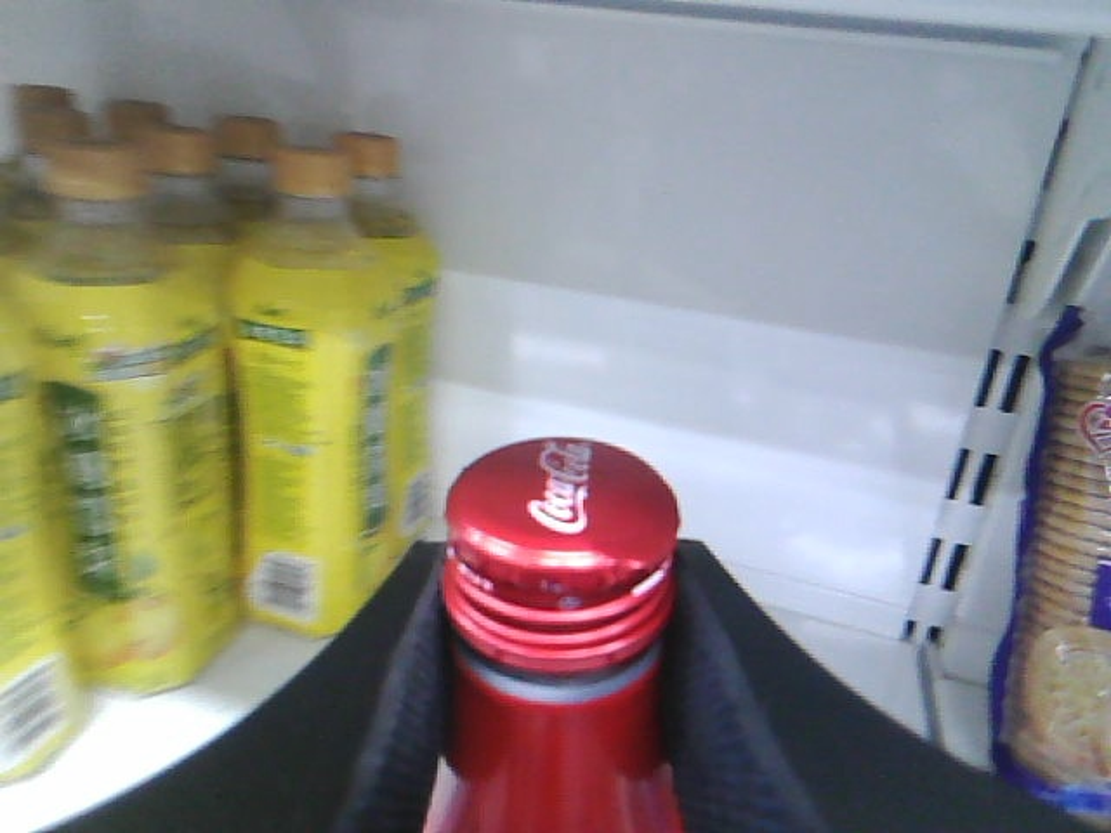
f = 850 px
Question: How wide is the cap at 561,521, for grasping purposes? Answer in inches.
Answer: 0.9in

